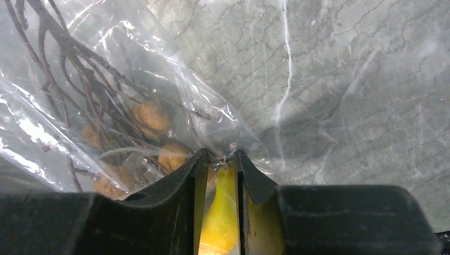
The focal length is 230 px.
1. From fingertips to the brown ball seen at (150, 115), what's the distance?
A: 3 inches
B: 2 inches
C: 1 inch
B
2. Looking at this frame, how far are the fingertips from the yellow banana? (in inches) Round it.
2 inches
